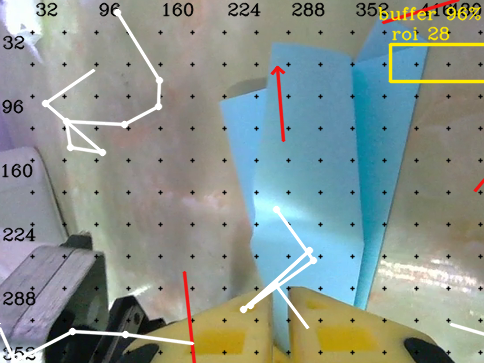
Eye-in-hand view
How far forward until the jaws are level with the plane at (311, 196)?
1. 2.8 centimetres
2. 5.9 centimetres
1
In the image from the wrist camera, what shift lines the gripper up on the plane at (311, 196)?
right 1.0 centimetres, up 1.8 centimetres
